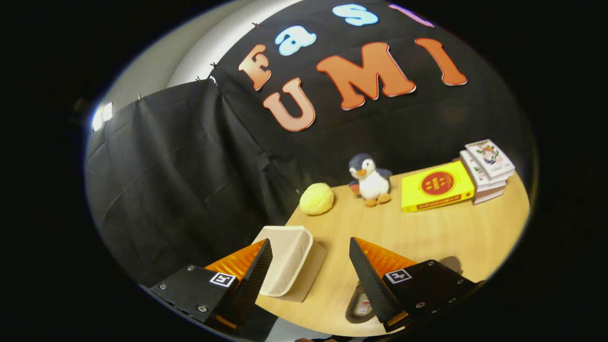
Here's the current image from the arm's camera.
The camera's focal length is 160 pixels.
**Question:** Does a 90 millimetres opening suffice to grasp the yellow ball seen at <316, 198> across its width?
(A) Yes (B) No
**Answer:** B

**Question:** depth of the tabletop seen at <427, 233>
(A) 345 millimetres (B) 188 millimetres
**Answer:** A

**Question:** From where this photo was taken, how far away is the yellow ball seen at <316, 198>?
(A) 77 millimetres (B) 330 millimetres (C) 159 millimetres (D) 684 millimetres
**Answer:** D

